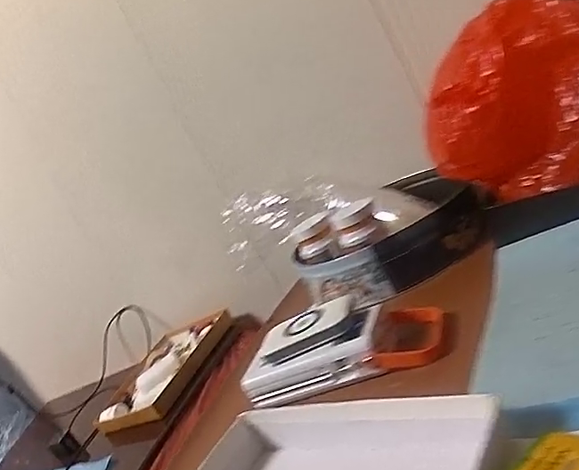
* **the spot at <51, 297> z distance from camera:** 133.7 cm.
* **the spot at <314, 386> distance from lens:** 49.7 cm.
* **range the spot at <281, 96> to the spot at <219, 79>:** 11.8 cm.
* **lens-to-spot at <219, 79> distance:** 90.2 cm.
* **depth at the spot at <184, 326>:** 116.5 cm.
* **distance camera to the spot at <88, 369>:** 140.7 cm.
